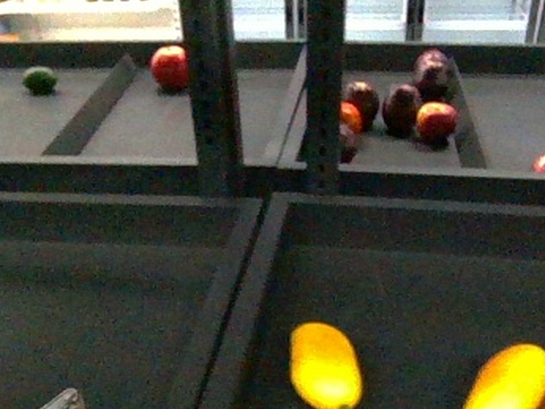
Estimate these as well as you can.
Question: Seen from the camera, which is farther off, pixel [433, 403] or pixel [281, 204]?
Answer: Pixel [281, 204], by depth.

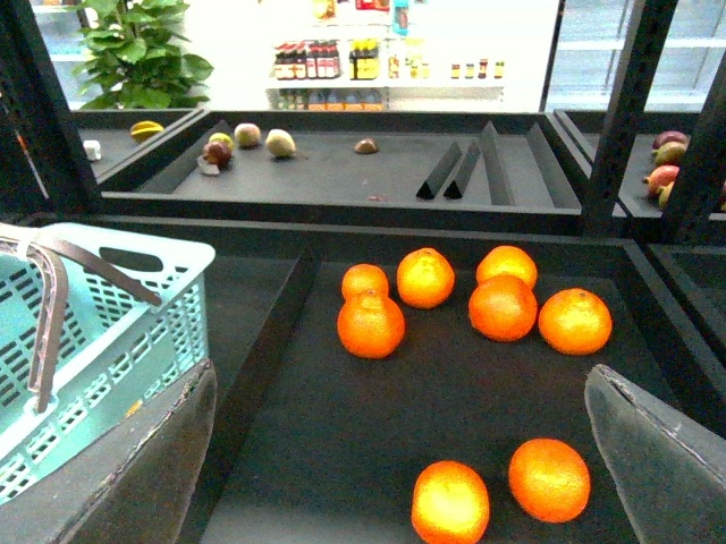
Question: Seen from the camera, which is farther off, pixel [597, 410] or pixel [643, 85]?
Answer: Pixel [643, 85], by depth.

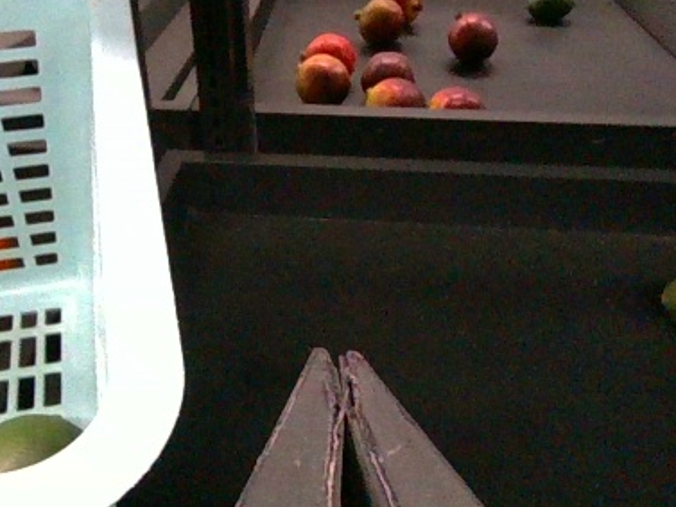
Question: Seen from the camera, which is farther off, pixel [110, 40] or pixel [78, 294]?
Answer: Pixel [78, 294], by depth.

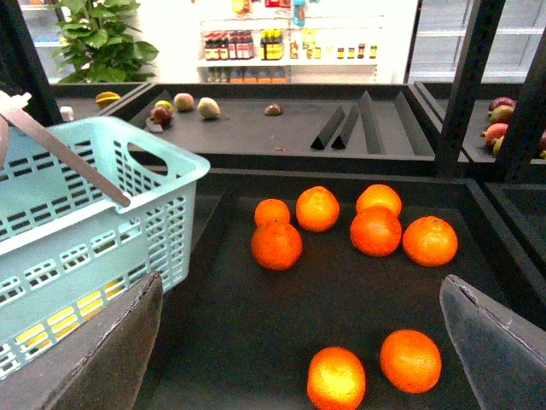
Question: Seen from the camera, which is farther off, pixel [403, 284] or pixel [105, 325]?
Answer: Pixel [403, 284], by depth.

